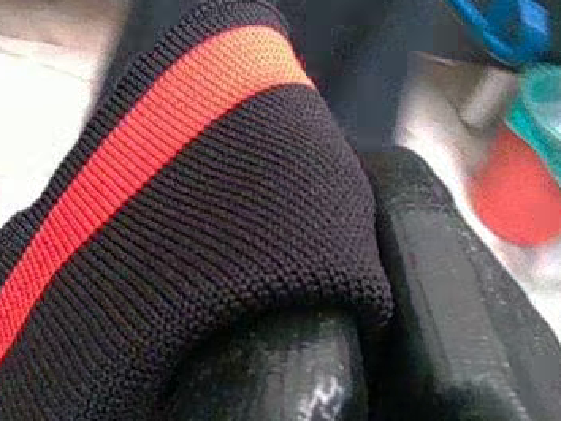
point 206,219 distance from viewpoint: 65mm
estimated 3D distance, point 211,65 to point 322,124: 15mm
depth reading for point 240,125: 71mm
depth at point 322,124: 75mm
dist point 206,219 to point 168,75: 21mm
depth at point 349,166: 72mm
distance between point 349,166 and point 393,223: 8mm
